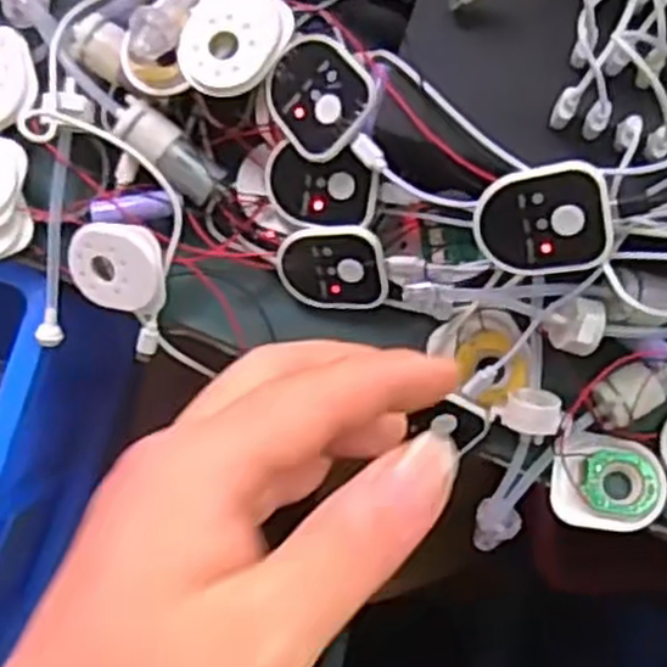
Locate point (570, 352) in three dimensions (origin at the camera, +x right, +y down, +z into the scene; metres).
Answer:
(0.116, 0.009, 0.440)

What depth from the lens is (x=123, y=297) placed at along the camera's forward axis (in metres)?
0.490

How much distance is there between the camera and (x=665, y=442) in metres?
0.475

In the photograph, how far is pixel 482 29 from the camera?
16.52 inches

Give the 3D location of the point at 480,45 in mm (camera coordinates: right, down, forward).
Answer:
(68, -134, 421)

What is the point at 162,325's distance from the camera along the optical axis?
507 millimetres

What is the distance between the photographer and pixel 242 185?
1.604 ft

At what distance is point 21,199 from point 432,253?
22.8cm

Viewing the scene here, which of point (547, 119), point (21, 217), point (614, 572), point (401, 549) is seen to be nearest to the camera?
point (401, 549)

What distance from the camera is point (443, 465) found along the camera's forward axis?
18.4 centimetres

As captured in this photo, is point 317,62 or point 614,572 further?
point 614,572

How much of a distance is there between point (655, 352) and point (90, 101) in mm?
322

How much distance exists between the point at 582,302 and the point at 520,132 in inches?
3.37

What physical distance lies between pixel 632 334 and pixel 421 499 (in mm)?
305

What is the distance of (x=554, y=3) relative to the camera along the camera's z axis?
1.345 ft

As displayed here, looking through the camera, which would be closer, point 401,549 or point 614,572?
point 401,549

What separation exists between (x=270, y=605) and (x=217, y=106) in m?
0.376

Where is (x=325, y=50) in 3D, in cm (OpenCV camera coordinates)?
(-0.4, -13.6, 43.8)

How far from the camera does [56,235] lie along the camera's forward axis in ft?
1.646

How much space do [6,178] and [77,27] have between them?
0.089m

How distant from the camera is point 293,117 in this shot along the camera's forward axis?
0.448 metres

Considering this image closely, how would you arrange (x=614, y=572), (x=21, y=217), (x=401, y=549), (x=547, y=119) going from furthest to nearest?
1. (x=614, y=572)
2. (x=21, y=217)
3. (x=547, y=119)
4. (x=401, y=549)
